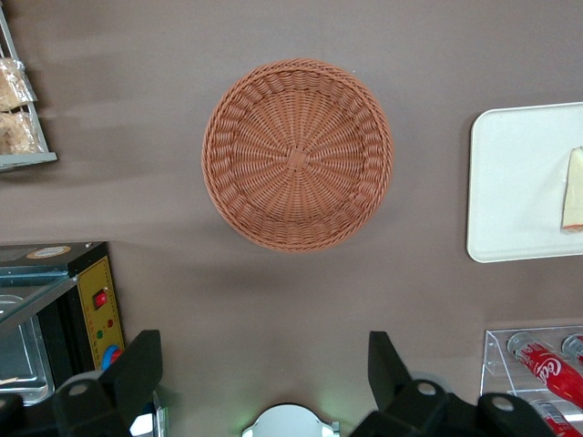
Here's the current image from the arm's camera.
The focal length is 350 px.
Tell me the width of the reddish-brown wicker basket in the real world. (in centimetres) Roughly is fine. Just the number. 29
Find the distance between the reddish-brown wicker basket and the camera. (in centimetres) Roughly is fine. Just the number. 58
